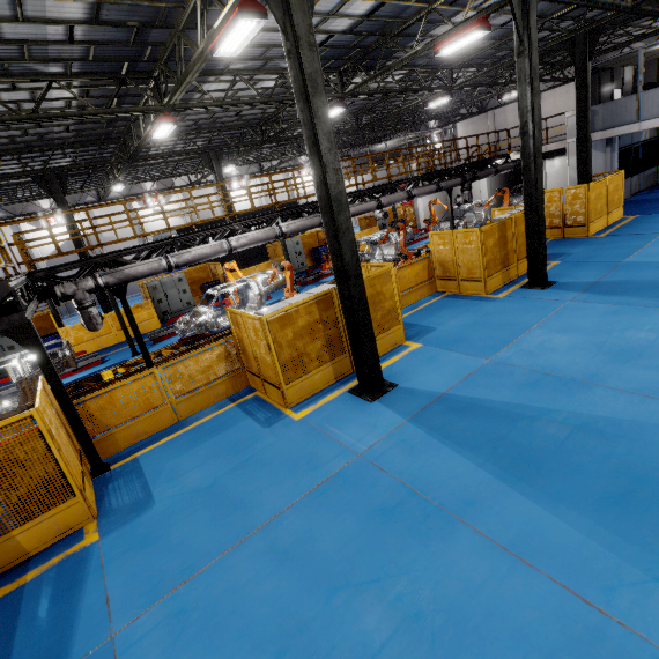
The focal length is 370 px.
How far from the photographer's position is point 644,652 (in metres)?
3.34

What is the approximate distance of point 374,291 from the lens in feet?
31.2

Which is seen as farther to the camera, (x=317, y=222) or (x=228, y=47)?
(x=317, y=222)

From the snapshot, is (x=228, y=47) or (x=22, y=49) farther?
(x=22, y=49)

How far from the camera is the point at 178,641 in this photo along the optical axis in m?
4.23

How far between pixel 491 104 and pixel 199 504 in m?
38.4

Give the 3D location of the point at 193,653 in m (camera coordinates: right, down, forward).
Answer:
(-1.48, 3.52, 4.08)

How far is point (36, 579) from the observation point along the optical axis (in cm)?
546

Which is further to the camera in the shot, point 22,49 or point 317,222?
point 317,222

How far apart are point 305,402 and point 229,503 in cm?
292

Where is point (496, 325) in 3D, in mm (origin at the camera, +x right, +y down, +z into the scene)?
(4513, -122, 10136)

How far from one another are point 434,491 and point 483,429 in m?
1.63

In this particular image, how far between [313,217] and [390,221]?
57.1 ft

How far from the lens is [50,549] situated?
5965 millimetres

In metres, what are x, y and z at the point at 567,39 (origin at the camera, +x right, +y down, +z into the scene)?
(9.76, -11.92, 15.16)

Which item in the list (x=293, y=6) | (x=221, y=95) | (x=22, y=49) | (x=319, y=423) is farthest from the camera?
(x=221, y=95)

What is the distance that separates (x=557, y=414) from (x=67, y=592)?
25.9ft

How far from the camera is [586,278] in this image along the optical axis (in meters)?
11.9

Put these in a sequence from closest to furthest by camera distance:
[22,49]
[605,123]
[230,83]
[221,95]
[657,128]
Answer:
[22,49]
[230,83]
[221,95]
[605,123]
[657,128]

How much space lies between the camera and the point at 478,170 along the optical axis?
772 inches

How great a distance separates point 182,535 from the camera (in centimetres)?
565

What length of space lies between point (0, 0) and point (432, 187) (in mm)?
15452

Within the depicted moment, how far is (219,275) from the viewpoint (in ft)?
68.7
